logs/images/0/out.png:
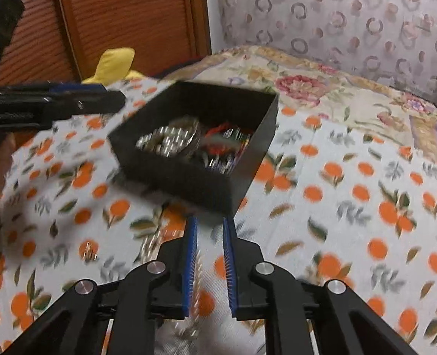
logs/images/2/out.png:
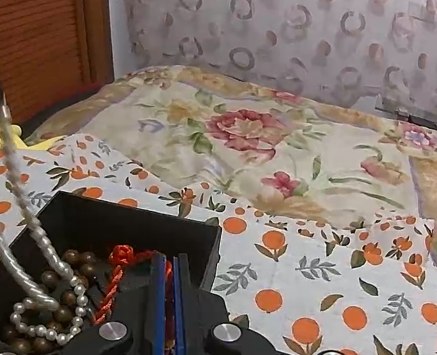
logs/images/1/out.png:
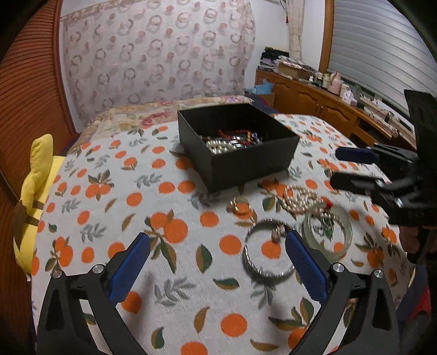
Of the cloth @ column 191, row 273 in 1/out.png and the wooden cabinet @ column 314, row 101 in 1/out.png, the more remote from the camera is the wooden cabinet.
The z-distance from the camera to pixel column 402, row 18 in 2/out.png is 1536mm.
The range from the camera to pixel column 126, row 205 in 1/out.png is 174mm.
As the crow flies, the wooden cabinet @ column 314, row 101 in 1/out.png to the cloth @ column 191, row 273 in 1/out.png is 1687mm.
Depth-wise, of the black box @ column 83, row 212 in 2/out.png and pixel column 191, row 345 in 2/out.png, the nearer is pixel column 191, row 345 in 2/out.png.
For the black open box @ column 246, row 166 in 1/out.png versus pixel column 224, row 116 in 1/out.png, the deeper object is pixel column 224, row 116 in 1/out.png.
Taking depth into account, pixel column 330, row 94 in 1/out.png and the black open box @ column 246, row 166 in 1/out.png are 1683mm apart.
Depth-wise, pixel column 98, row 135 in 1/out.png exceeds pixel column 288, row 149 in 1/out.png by 560mm.
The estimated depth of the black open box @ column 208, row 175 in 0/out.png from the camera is 165mm.
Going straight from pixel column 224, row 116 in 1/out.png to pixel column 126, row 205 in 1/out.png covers 204mm.
